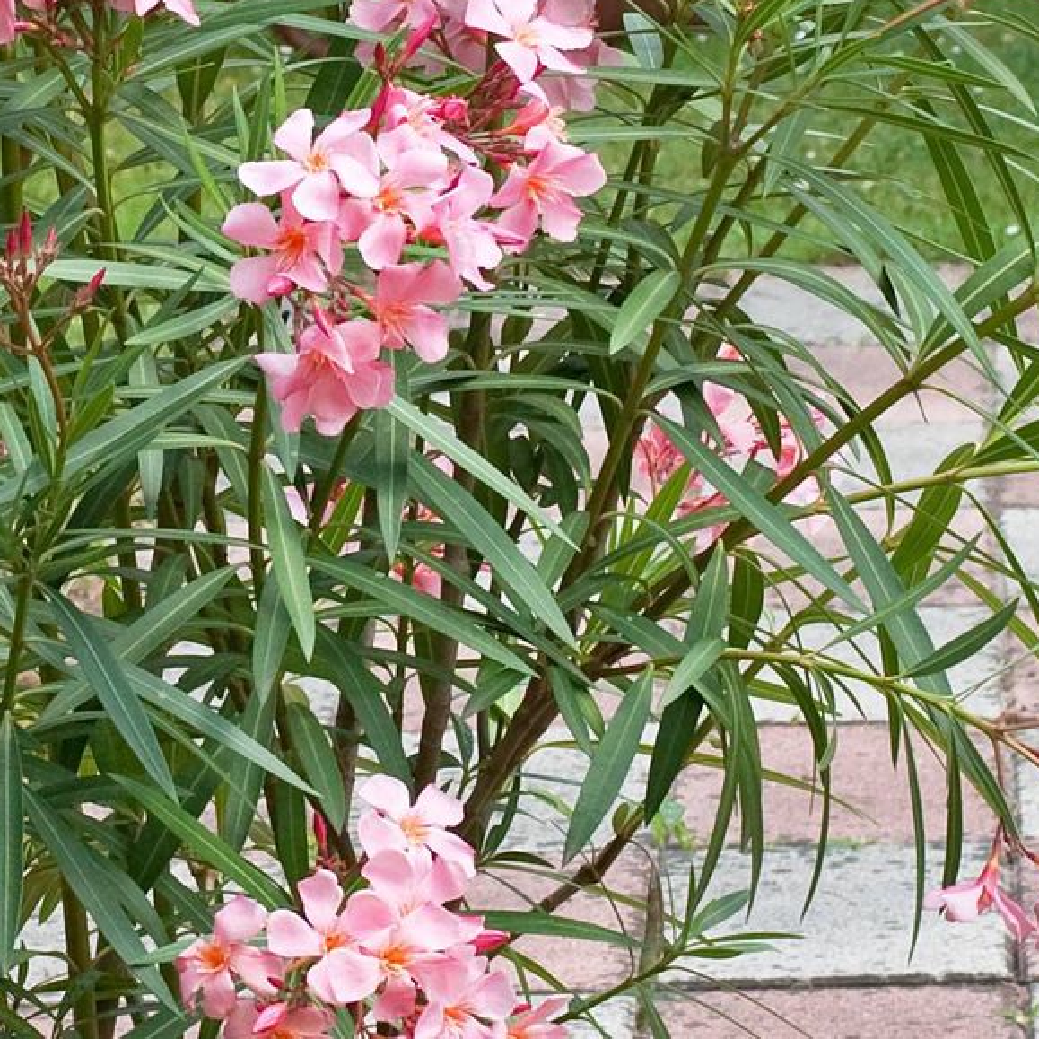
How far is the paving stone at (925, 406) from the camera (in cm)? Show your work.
Edges: (826, 374), (996, 396)
True size ≈ 26.9 cm
Size in pixels = √((996 − 826)² + (396 − 374)²) = 171 px
Focal length ≈ 2830 px
Distance = focal length × true size / size in pixels = 2830 × 26.9 / 171 = 445.2 cm
